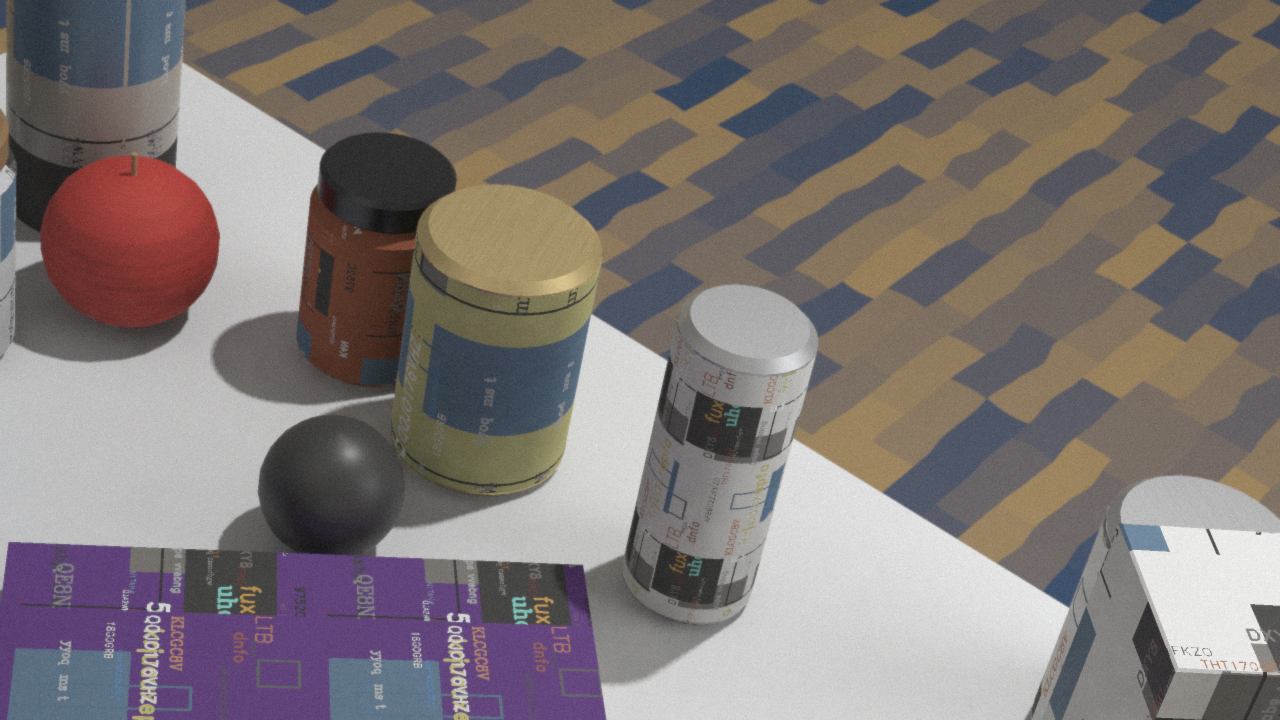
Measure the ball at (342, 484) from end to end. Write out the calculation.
True size: about 5.5 cm
Endpoints: (259, 481), (404, 487)
Size in the image = sqrt((404 - 259)^2 + (487 - 481)^2) = 145 px
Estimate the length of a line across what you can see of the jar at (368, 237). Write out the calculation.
True size: about 10.6 cm
Endpoints: (326, 373), (400, 135)
Size in the image = sqrt((400 - 326)^2 + (373 - 135)^2) = 249 px
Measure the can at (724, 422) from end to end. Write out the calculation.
True size: about 13.9 cm
Endpoints: (675, 621), (758, 288)
Size in the image = sqrt((758 - 675)^2 + (621 - 288)^2) = 343 px
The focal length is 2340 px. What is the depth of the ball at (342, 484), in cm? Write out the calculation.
Distance from the camera = focal length * true size / size in the image = 2340 * 5.5 / 145 = 88.8 cm
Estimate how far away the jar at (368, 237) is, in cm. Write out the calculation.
Distance from the camera = focal length * true size / size in the image = 2340 * 10.6 / 249 = 99.6 cm
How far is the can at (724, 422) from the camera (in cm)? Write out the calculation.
Distance from the camera = focal length * true size / size in the image = 2340 * 13.9 / 343 = 94.8 cm
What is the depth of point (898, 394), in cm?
227.9
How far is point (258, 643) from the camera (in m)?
0.842
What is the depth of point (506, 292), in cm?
89.7
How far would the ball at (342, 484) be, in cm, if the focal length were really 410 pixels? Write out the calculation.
Distance from the camera = focal length * true size / size in the image = 410 * 5.5 / 145 = 15.6 cm
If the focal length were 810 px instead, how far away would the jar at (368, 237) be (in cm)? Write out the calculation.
Distance from the camera = focal length * true size / size in the image = 810 * 10.6 / 249 = 34.5 cm
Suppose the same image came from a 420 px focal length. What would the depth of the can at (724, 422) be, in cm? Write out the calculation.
Distance from the camera = focal length * true size / size in the image = 420 * 13.9 / 343 = 17.0 cm
